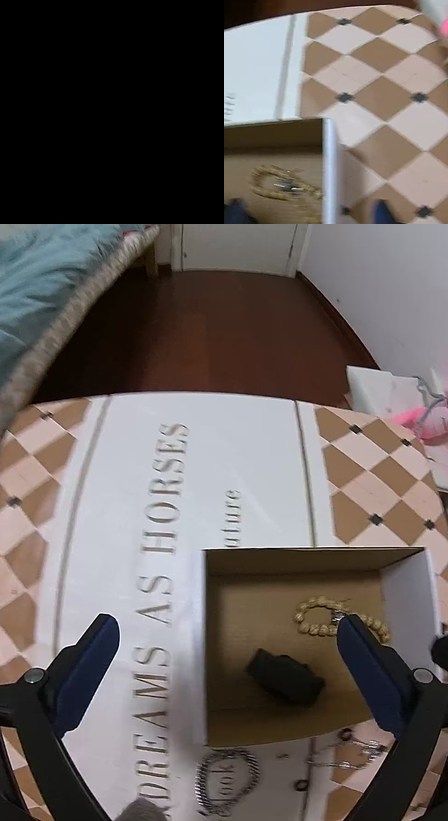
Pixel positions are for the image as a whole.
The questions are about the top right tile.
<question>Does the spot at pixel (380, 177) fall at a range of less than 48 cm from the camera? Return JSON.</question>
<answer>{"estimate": true}</answer>
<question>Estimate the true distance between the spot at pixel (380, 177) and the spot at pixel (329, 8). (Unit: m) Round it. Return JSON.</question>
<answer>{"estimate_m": 0.94}</answer>
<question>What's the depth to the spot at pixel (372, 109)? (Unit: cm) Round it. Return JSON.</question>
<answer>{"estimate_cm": 24}</answer>
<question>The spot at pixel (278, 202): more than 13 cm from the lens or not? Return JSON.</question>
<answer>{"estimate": true}</answer>
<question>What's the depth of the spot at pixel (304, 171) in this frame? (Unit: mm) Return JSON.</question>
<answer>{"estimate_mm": 220}</answer>
